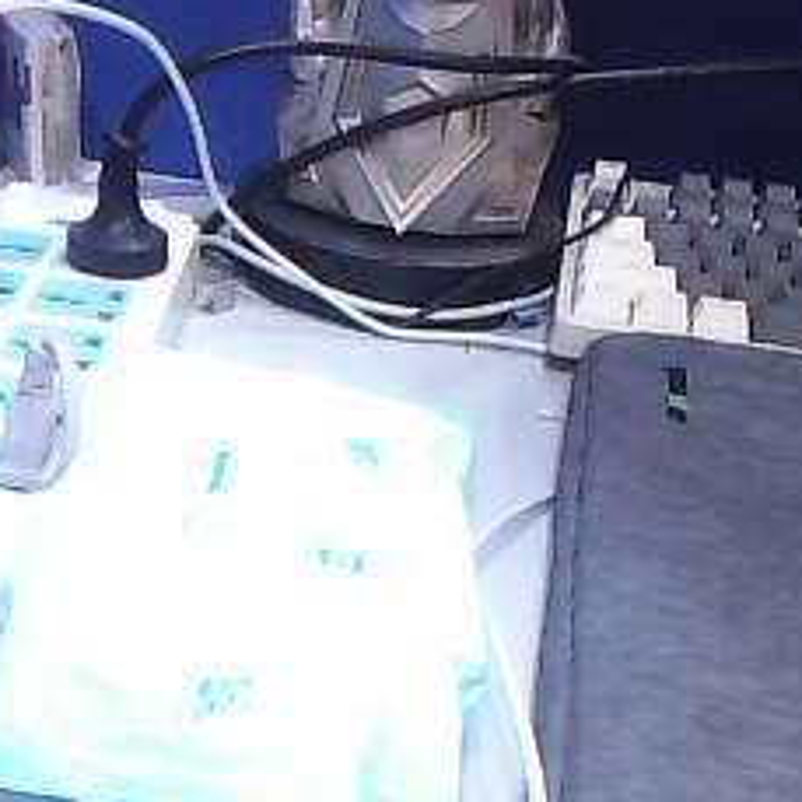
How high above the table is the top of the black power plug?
7.6 centimetres.
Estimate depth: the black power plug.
59.0 centimetres.
